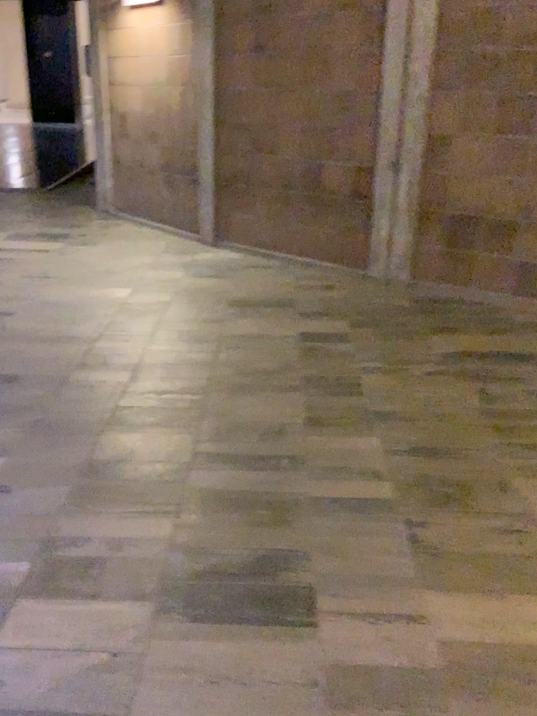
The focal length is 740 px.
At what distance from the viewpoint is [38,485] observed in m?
2.65

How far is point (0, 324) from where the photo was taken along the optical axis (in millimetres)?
4362

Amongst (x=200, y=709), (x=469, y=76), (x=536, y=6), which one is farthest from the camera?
(x=469, y=76)

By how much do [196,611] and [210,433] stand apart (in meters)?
1.13

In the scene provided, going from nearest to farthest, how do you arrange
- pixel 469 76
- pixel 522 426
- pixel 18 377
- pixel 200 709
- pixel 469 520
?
pixel 200 709 < pixel 469 520 < pixel 522 426 < pixel 18 377 < pixel 469 76

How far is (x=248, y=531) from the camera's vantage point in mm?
2426

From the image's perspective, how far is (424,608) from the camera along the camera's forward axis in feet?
6.77

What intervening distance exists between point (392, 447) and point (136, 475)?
1027mm

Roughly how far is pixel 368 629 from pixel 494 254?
3.54 metres

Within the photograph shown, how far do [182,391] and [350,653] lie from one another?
1.82m

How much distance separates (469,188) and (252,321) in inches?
68.7

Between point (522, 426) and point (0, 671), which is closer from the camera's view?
point (0, 671)

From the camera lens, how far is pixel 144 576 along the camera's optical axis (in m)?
2.17

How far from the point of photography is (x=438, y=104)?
4.98 meters

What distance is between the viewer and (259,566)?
2.24 m

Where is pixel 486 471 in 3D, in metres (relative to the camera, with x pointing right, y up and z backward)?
(0.83, -0.43, -2.84)

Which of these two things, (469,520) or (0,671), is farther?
(469,520)

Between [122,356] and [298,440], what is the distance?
126cm

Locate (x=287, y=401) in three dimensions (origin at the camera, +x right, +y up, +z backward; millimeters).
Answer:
(88, -202, -3423)

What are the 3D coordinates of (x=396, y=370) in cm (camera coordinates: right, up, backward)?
(65, -6, -381)

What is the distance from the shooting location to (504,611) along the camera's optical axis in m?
2.06

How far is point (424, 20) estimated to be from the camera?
4.87 meters
